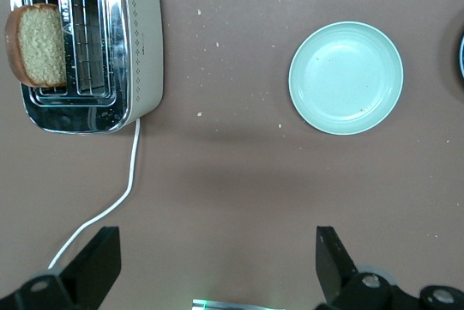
Where would the toaster land, bottom or top, once the image is given a quarter-turn counterclockwise?
[1] top
[2] bottom
[2] bottom
If the gripper needs to reach the toaster, does it go right or left from the camera's viewpoint?
[1] right
[2] left
[2] left
